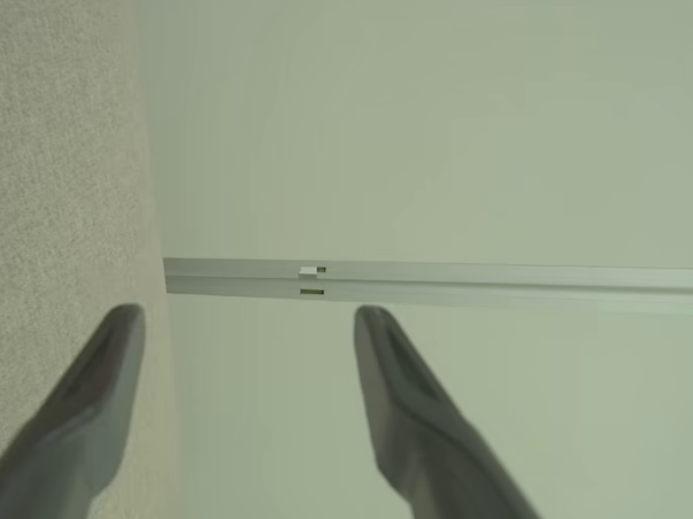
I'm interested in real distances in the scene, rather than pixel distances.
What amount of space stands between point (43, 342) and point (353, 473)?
2.694 ft

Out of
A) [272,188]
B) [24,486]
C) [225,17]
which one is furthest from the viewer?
[272,188]

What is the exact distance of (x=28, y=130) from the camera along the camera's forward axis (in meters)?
0.212

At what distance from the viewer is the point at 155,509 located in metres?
0.387

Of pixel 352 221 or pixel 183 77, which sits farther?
pixel 352 221

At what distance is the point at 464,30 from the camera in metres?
0.691

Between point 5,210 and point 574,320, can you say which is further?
point 574,320

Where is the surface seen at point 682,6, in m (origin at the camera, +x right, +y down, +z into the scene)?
(0.356, -0.272, 0.691)

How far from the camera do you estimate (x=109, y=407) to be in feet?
0.257

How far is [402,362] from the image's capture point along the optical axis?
0.098 m

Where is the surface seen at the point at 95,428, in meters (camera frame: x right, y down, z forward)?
(-0.035, 0.024, 0.075)

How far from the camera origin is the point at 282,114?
28.17 inches

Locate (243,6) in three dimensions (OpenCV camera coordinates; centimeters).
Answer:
(-12.1, -29.8, 66.4)

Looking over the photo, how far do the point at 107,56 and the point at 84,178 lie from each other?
8.1 cm

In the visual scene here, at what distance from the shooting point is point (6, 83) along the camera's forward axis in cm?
19.8

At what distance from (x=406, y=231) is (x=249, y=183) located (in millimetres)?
218

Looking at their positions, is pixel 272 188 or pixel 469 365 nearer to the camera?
pixel 272 188

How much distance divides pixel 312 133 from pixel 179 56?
0.189 m

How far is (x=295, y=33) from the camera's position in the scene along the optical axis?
68.0 cm

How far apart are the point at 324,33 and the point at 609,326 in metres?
0.557

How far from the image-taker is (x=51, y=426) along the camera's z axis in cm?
7.1

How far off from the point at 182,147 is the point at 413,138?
0.963ft

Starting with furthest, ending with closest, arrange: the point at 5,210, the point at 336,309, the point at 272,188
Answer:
the point at 336,309 → the point at 272,188 → the point at 5,210
